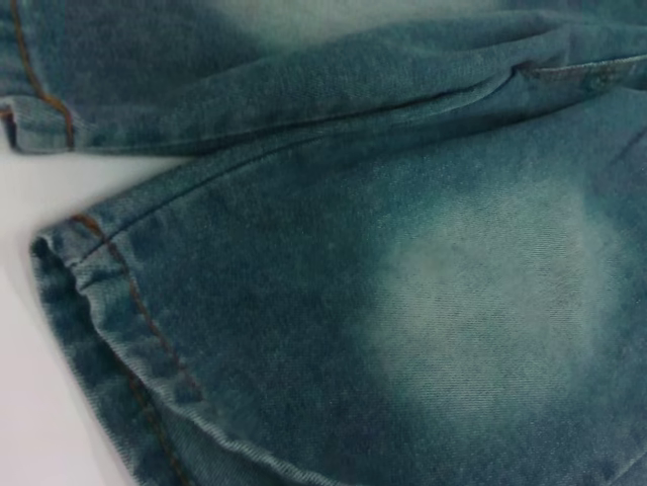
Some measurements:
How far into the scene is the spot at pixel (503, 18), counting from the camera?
In camera coordinates, the spot at pixel (503, 18) has a depth of 30 cm.
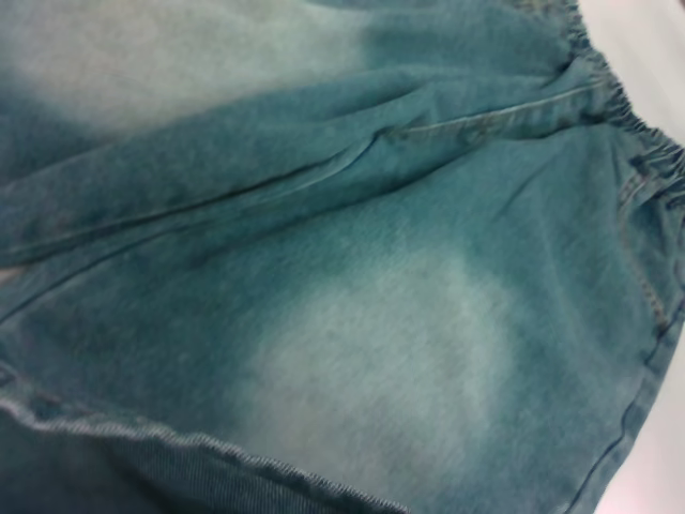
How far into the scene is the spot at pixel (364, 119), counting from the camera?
In camera coordinates, the spot at pixel (364, 119) has a depth of 28 cm.
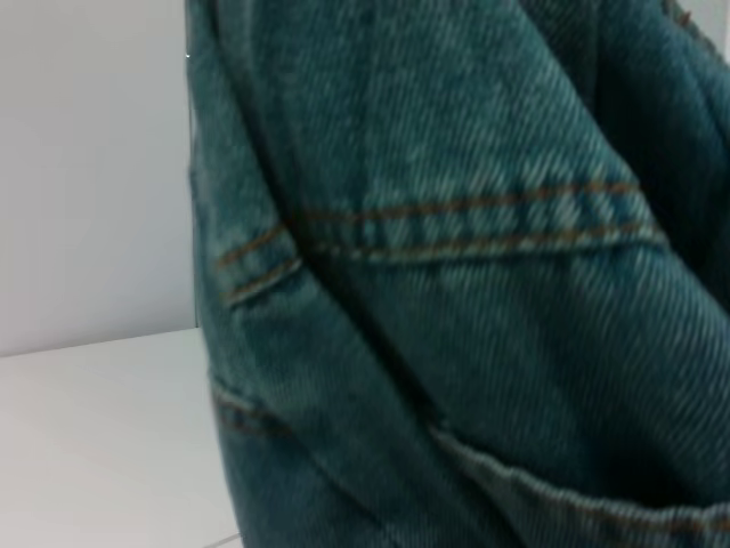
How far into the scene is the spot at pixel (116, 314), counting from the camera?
In camera coordinates, the spot at pixel (116, 314) has a depth of 100 cm.
